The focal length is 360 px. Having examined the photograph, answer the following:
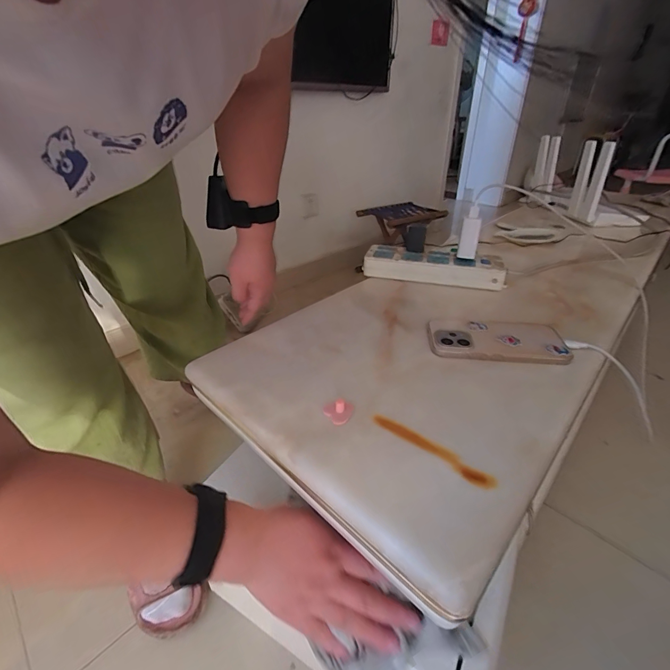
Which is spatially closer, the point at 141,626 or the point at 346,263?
the point at 141,626

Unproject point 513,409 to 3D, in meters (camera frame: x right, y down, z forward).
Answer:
(0.176, 0.074, 0.351)

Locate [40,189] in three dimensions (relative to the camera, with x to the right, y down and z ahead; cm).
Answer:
(-16.1, -8.0, 19.5)

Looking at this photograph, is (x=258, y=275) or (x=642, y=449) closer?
(x=258, y=275)

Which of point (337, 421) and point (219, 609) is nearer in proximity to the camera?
point (337, 421)

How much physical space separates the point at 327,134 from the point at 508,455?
1810 mm

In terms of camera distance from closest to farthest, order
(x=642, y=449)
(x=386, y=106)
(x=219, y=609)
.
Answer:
(x=219, y=609), (x=642, y=449), (x=386, y=106)

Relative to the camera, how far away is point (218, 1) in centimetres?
19.5

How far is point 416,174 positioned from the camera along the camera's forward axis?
2.09 meters

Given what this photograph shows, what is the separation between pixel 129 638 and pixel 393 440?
0.58 m

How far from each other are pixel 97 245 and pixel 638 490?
1168 mm

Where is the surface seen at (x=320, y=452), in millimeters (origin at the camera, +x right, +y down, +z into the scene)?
(-12, 101, 307)

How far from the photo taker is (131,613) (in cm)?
57.6

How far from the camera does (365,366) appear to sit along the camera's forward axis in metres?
0.41

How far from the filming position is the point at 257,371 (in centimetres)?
40.6

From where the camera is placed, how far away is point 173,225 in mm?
582

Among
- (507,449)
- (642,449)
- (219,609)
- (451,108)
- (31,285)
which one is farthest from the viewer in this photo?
(451,108)

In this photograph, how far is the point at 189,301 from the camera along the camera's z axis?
66.7 centimetres

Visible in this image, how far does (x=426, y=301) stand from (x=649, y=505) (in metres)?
0.72

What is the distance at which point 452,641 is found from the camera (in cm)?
29.8

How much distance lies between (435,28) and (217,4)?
196.1cm

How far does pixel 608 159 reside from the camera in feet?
2.59
